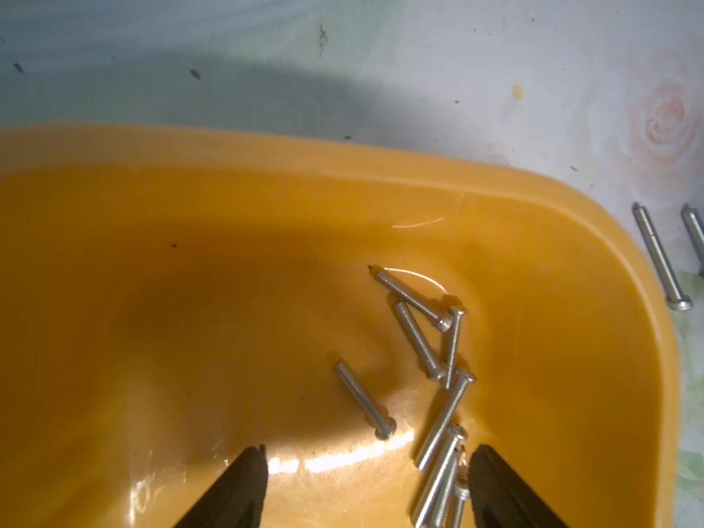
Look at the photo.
### Not the pixel distance, the real one: how far is the surface at (358, 494) from the surface at (403, 42)? I need it in cm. Tell me briefly.
About 16.8 cm apart.

### which one closer to camera, the surface at (358, 494) or the surface at (239, 493)? Tell me briefly.
The surface at (239, 493), I think.

### From the camera, how far is the surface at (403, 42)? I need it in cm. Tell me briefly.
Somewhere near 11.9 cm.

### Distance from camera to the surface at (508, 339): does it exceed 5 cm?
Yes.

### Say the depth of the surface at (537, 37). I need it in cm. Tell me briefly.
About 12.9 cm.

### Need depth of the surface at (600, 56) from the camera. I need it in cm. Tell me briefly.
Estimated at 13.6 cm.

### Distance between the surface at (600, 56) and the surface at (508, 339) please
I need it in cm. Tell me briefly.
Approximately 13.0 cm.

